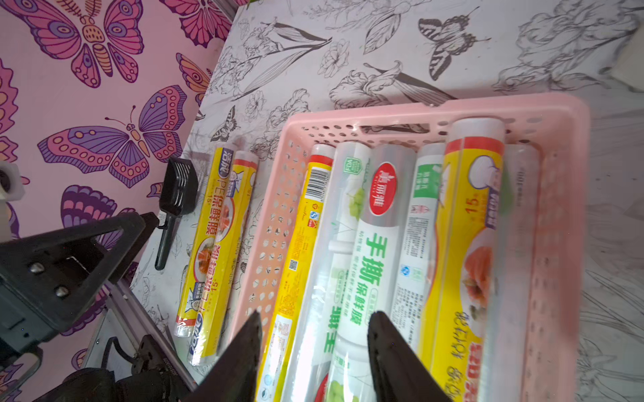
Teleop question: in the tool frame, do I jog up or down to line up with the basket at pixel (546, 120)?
up

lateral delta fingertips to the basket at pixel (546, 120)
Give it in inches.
6.3 in to the right

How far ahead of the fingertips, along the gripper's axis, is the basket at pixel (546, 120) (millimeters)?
103 mm

